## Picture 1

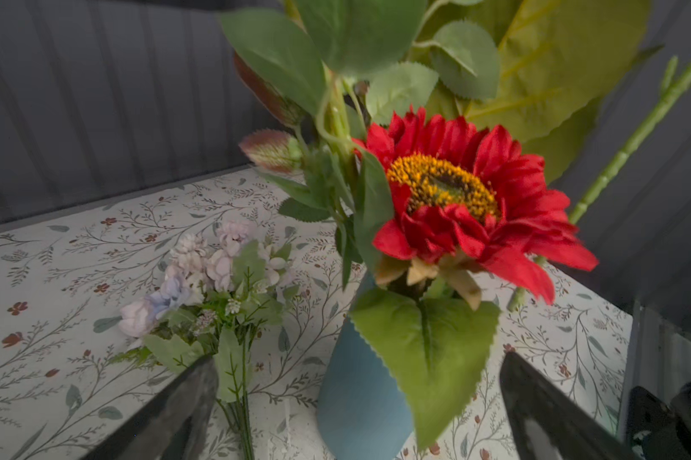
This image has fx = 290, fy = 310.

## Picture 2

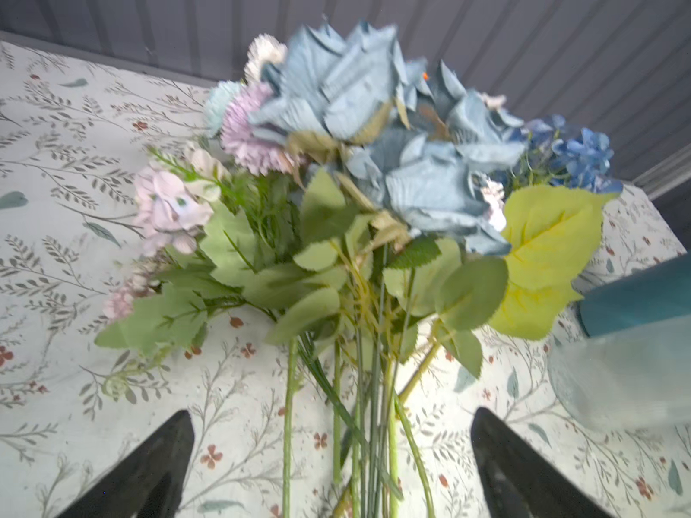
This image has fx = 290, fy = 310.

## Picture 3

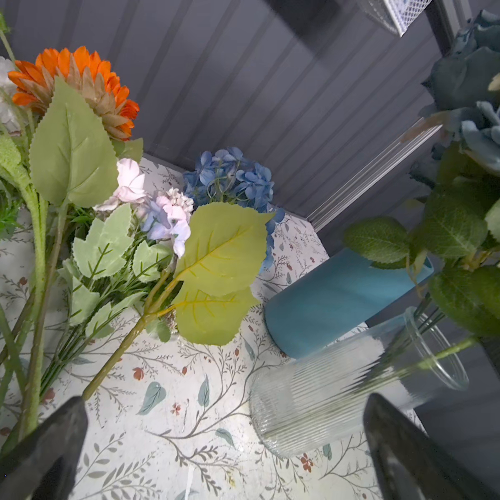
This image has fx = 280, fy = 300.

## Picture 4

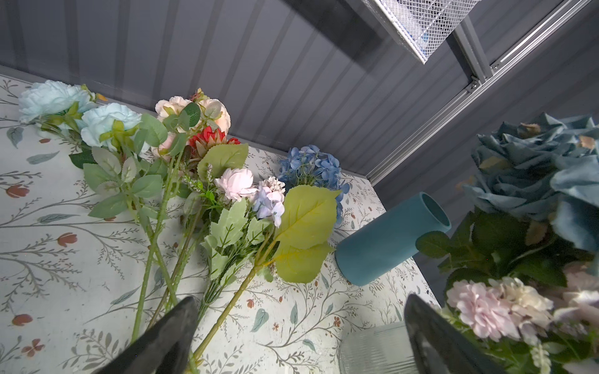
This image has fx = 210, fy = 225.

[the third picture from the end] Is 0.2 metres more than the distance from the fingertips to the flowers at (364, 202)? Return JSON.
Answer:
{"answer": true}
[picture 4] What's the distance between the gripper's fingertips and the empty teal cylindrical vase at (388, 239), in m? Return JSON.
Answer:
{"answer_m": 0.326}
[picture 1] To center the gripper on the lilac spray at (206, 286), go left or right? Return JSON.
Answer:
{"answer": "left"}
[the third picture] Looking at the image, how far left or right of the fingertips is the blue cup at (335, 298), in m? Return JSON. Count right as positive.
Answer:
{"right_m": 0.143}
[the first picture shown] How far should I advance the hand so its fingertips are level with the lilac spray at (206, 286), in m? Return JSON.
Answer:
{"answer_m": 0.174}
